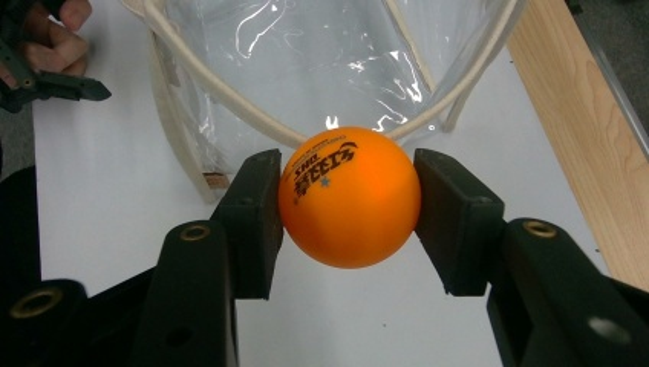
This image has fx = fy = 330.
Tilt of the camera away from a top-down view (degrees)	13
